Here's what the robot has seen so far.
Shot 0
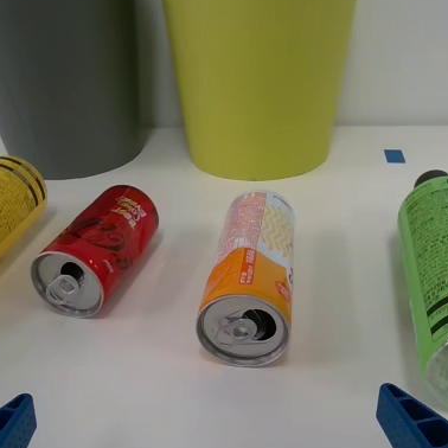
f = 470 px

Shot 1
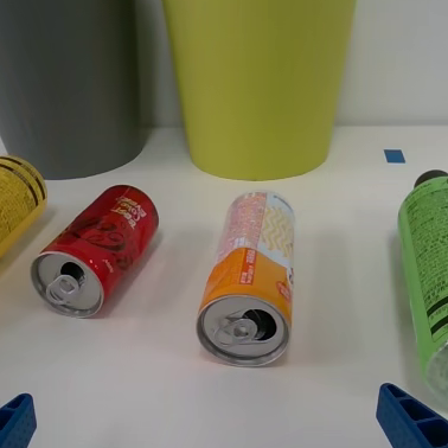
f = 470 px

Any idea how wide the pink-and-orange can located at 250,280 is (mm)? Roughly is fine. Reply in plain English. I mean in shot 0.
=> The pink-and-orange can located at 250,280 is roughly 48 millimetres across.
